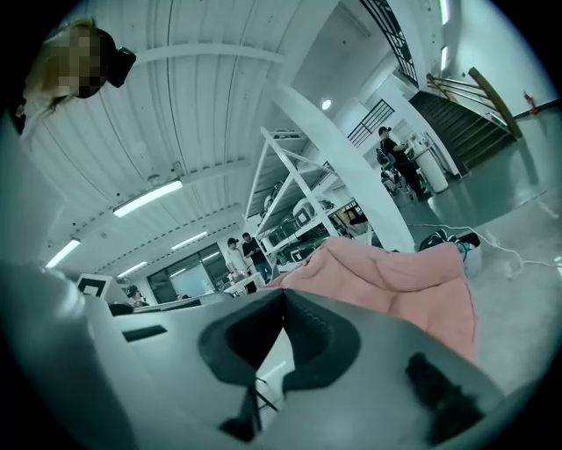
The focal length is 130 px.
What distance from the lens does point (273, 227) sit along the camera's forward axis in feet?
9.068

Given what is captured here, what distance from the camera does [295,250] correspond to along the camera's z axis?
5.963 feet

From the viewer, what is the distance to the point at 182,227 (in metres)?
3.460

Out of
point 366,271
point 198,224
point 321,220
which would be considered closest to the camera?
point 366,271

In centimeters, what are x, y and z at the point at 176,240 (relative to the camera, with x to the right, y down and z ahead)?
(-356.3, 50.0, 371.6)

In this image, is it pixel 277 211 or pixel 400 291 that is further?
pixel 277 211

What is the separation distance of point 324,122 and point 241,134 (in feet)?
5.036

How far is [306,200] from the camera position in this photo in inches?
50.35

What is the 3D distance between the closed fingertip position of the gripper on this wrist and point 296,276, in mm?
558

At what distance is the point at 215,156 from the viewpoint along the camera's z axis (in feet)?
7.022

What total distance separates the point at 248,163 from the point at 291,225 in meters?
1.916

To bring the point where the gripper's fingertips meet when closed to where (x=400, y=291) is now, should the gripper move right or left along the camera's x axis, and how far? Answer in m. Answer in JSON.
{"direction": "right", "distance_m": 0.612}

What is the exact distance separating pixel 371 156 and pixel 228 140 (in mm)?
6307

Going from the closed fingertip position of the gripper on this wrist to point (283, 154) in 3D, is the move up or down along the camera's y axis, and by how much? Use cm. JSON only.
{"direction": "up", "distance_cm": 66.1}

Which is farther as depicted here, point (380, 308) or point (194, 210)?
point (194, 210)

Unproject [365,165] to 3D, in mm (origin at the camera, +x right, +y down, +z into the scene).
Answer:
(779, -568, 1081)

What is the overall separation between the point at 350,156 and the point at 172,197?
3215mm

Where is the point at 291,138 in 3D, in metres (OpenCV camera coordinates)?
(0.088, -0.927, 1.264)

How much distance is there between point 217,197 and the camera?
11.043 feet

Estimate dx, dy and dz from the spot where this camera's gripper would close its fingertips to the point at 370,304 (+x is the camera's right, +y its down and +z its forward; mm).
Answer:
(443, 347, 435)

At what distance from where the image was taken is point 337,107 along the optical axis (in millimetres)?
4785

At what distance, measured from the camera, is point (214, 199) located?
132.00 inches

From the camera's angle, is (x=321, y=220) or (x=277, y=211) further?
(x=277, y=211)

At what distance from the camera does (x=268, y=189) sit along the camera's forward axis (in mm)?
2109

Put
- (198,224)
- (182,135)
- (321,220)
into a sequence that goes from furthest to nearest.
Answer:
1. (198,224)
2. (182,135)
3. (321,220)

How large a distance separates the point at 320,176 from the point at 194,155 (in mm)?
2038

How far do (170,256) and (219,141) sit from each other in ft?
15.458
